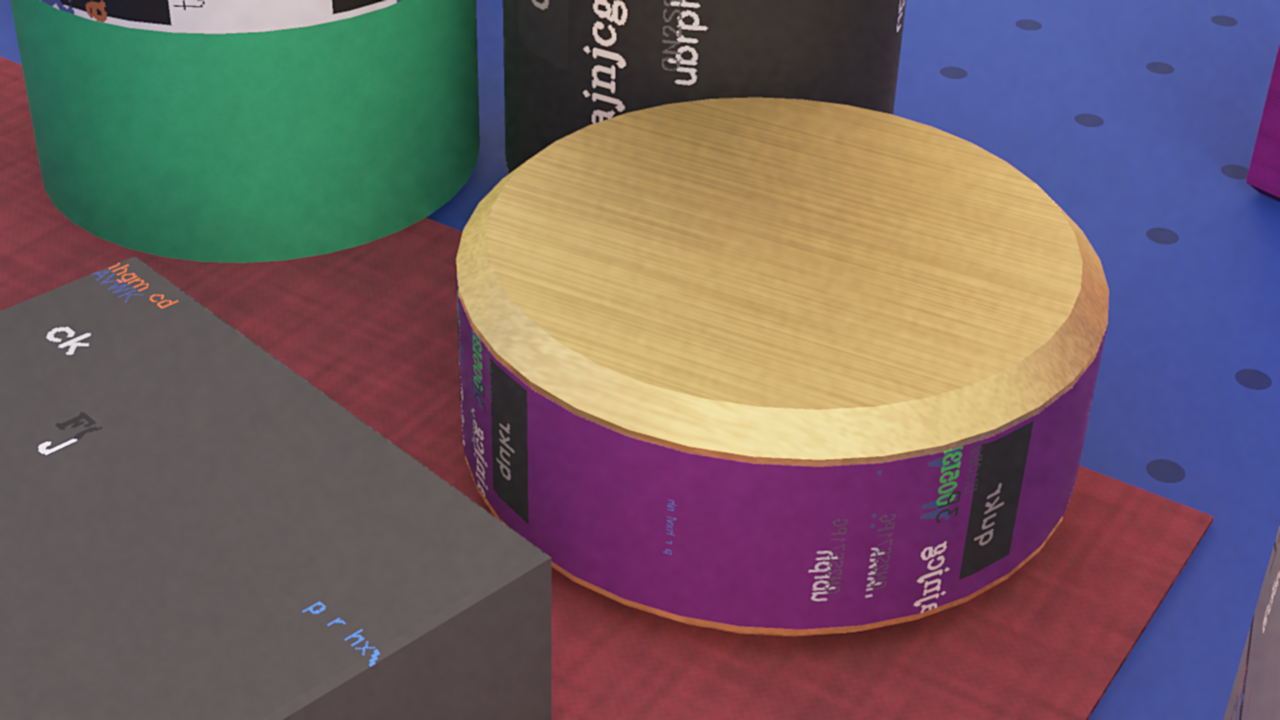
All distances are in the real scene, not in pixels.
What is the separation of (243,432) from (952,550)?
0.09 meters

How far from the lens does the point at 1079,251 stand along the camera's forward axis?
24.2 centimetres

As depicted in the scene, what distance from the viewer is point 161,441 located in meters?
0.22

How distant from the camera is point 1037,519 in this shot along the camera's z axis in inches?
9.27

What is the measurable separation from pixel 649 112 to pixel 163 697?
4.74 inches

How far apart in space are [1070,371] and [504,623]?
75 mm

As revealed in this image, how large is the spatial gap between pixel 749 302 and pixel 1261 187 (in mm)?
137

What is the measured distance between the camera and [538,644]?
21.0 cm

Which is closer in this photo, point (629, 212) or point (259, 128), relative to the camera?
point (629, 212)

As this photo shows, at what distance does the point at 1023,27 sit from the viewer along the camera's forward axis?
0.38 meters

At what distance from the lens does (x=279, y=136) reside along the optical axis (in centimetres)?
28.8

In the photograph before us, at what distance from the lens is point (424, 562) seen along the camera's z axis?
0.20 m

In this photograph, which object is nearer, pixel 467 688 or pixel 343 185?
pixel 467 688

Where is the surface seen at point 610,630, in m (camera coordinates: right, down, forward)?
(-0.004, 0.034, 0.233)

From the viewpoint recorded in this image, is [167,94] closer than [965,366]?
No

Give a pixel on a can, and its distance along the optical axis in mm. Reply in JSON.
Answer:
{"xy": [777, 363], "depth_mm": 220}

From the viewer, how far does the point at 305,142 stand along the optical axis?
29.0 centimetres

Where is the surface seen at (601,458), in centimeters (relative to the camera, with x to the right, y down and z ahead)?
(-0.5, 1.2, 22.0)
